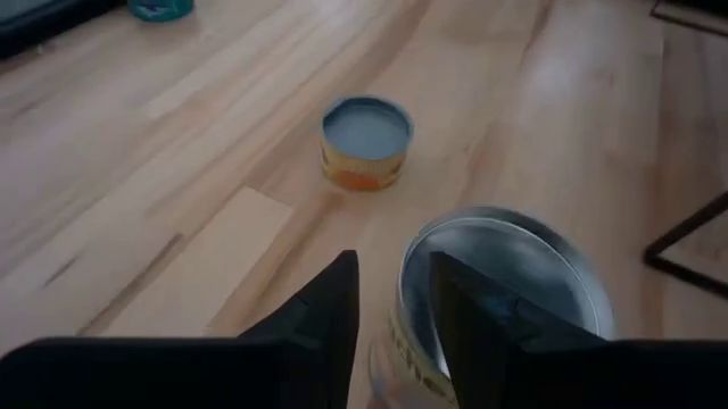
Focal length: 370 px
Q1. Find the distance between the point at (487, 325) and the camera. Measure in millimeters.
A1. The point at (487, 325) lies at roughly 68 mm from the camera.

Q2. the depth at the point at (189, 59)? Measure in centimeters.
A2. The distance between the lens and the point at (189, 59) is 34.9 cm.

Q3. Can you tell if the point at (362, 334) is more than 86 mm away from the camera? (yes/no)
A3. Yes

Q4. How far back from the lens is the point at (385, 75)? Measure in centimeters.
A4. The point at (385, 75) lies at roughly 36.7 cm from the camera.

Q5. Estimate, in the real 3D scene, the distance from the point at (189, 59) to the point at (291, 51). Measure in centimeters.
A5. Between the point at (189, 59) and the point at (291, 51), the distance is 9.8 cm.

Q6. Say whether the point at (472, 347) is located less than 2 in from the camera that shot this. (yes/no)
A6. No

